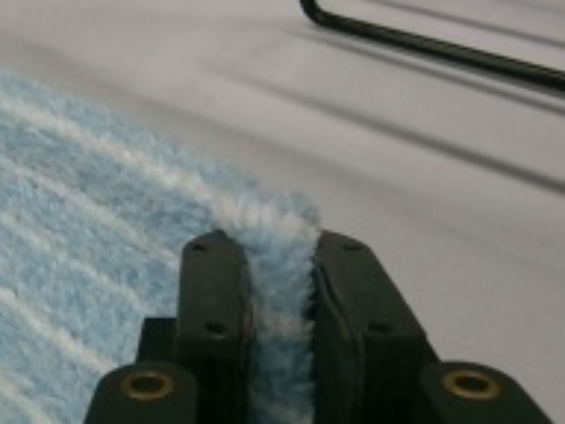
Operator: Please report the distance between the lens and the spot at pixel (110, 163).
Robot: roughly 126 mm
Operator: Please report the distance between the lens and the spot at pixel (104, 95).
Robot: roughly 196 mm
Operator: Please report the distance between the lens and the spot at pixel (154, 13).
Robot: roughly 211 mm
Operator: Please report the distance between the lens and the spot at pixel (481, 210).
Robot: roughly 146 mm
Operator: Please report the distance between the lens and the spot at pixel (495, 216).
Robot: roughly 145 mm
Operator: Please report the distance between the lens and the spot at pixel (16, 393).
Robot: roughly 131 mm
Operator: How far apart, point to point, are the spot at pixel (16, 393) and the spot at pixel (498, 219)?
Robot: roughly 111 mm
